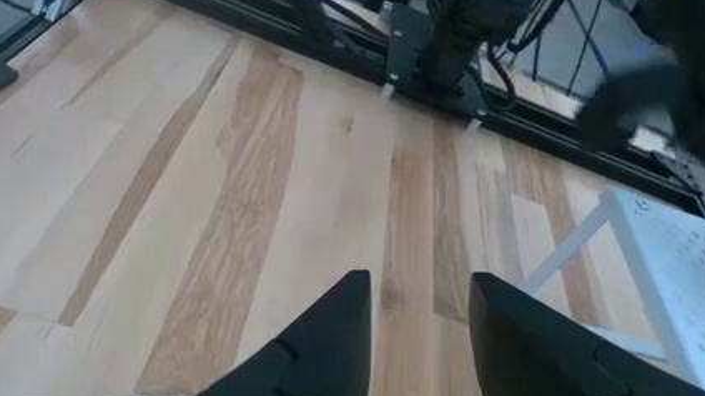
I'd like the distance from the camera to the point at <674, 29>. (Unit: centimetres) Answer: 29.6 cm
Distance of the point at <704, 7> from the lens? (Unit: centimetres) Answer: 27.8 cm
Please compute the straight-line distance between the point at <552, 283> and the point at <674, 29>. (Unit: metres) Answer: 0.248 m
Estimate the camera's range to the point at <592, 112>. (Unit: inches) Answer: 11.3 in
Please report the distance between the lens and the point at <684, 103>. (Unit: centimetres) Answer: 27.1 cm
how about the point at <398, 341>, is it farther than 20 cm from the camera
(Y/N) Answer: Y
